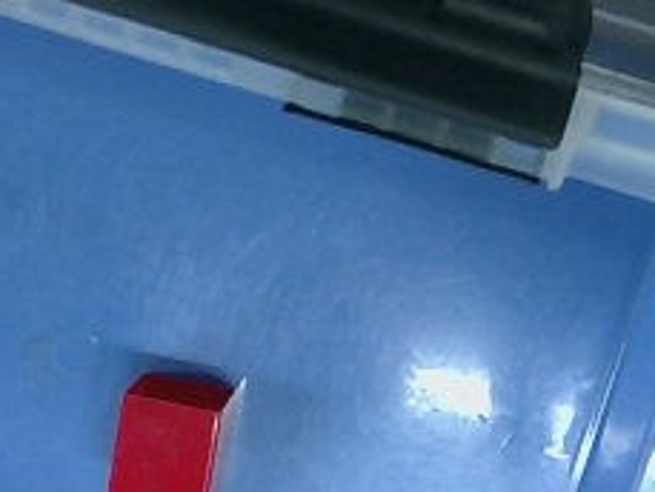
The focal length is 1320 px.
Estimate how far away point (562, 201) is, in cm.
42.8
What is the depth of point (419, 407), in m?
0.437
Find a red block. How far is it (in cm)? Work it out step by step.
Position in the image: (170, 419)
Edge pixels: (113, 459), (211, 480)
Apparent size = √((211 − 113)² + (480 − 459)²) = 100 px
Physical size ≈ 3.1 cm
Distance = focal length × physical size / apparent size = 1320 × 3.1 / 100 = 40.9 cm
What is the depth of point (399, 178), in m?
0.426
